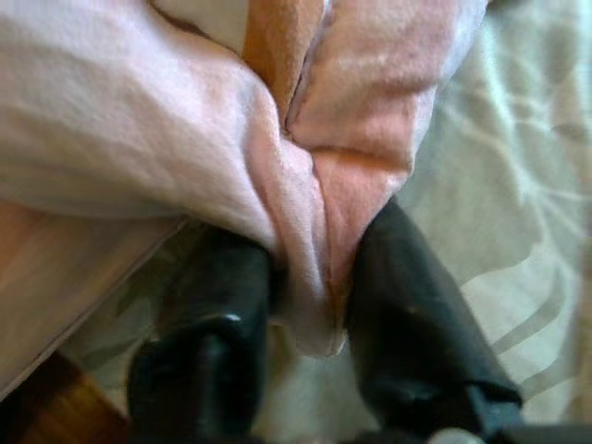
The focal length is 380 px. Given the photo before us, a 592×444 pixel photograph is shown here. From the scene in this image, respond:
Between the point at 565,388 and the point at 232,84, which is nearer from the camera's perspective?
the point at 232,84

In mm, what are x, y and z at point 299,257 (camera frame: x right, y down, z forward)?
(1, 7, 66)

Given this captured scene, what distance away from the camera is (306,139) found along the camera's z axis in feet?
0.235

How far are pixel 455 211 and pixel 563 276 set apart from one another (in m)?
0.039

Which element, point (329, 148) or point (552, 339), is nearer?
point (329, 148)

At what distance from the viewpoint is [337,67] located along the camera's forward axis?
0.066m

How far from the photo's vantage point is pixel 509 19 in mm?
121

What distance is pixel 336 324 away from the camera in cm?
8.1

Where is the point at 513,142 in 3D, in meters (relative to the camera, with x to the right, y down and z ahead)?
(0.069, -0.024, 0.112)

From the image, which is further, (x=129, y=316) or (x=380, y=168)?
(x=129, y=316)

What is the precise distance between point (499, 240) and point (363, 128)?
0.206 feet

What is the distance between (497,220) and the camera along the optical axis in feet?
0.350

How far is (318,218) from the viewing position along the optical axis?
6.8 cm

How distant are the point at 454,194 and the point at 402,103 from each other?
0.143 feet

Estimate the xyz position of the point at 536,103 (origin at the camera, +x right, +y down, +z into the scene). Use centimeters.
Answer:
(7.9, -3.8, 11.6)

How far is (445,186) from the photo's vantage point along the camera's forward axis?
0.102m

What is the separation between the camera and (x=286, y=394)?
0.093 meters

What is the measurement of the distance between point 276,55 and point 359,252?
0.129ft

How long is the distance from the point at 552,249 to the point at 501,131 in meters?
0.038

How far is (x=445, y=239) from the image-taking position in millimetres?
99

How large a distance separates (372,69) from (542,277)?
83 mm
